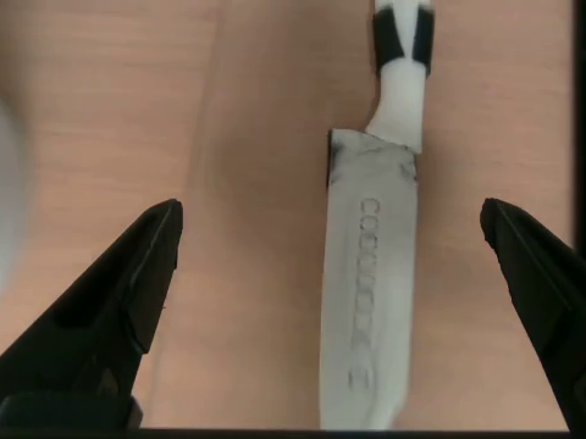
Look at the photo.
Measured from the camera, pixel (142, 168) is 20.7 centimetres away.
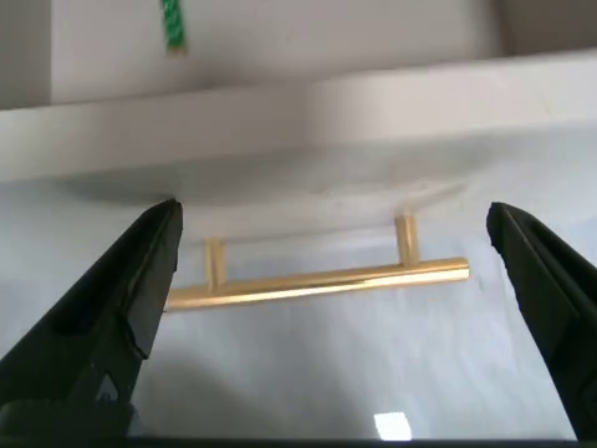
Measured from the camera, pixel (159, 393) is 26.0 centimetres away.
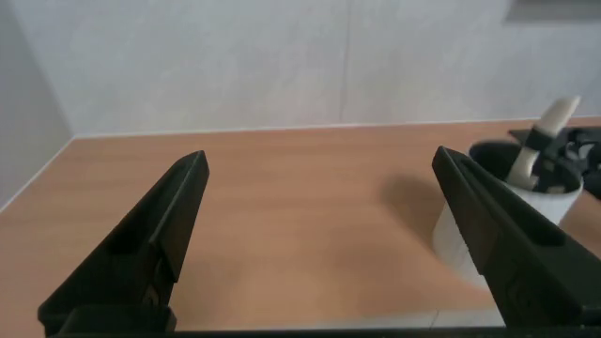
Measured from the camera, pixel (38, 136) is 75.3 centimetres away.
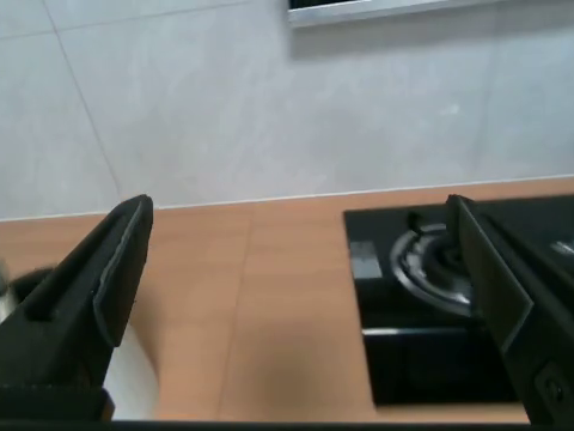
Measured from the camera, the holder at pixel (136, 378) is 45.4 centimetres away.
